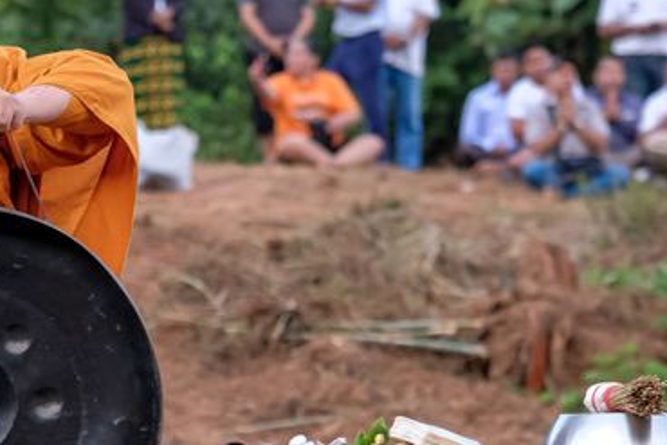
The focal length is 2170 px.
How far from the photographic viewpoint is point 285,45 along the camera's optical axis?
48.8 ft

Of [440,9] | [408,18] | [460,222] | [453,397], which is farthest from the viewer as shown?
[440,9]

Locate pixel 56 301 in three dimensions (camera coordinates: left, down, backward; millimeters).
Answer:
(490, 140, -3828)

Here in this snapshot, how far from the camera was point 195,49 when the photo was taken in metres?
19.1

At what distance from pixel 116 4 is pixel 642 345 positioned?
10.5 metres

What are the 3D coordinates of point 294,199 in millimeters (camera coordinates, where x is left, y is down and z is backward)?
(228, -138, -12813)

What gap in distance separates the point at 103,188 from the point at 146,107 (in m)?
10.3

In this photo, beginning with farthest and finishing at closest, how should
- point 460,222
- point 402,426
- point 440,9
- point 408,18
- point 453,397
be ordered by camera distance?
point 440,9 → point 408,18 → point 460,222 → point 453,397 → point 402,426

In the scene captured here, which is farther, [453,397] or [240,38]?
[240,38]

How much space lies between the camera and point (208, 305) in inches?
409

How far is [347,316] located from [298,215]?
1.96 m

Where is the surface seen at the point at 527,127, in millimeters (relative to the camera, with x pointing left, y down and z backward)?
(-1299, -640, -14713)

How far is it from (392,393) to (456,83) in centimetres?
899

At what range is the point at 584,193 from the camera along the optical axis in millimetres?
13548

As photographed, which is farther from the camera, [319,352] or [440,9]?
[440,9]

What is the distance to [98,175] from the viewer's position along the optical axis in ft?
13.9

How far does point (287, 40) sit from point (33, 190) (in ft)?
35.3

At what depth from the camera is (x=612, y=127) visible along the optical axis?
14626 mm

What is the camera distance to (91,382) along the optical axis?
12.6 ft

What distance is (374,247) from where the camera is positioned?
1094cm

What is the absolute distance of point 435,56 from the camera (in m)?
18.7

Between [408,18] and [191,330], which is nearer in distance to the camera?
[191,330]

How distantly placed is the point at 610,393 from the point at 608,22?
38.6 ft
